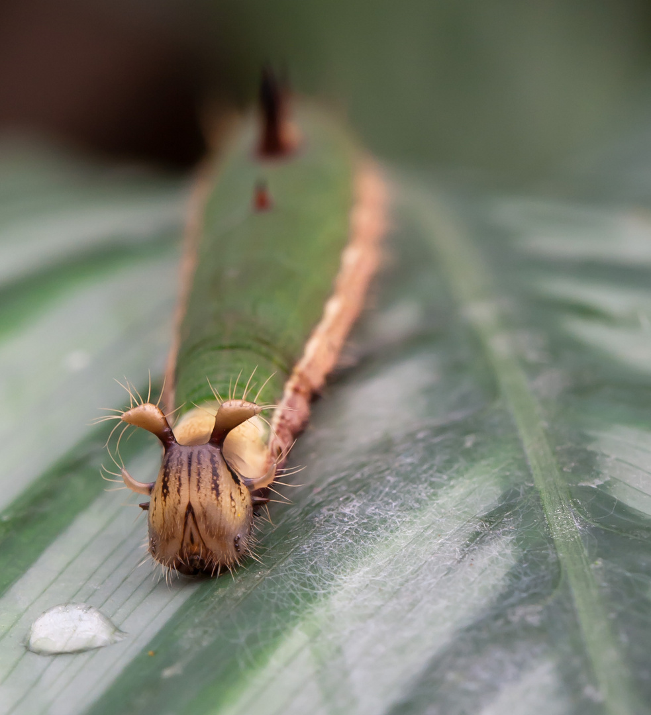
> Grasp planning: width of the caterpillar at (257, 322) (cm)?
1.1 centimeters.
